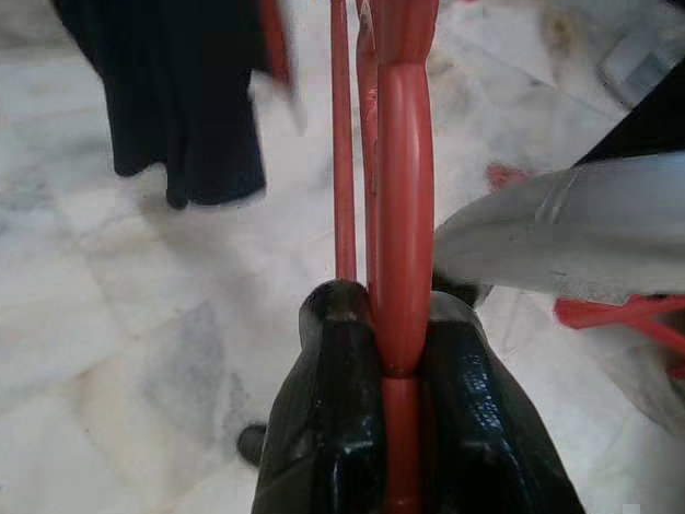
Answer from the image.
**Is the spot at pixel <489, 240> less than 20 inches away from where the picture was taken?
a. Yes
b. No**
a.

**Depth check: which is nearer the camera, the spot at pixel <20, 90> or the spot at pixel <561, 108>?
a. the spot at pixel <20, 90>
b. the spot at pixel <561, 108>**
a.

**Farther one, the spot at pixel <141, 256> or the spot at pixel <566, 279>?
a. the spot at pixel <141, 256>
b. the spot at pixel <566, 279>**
a.

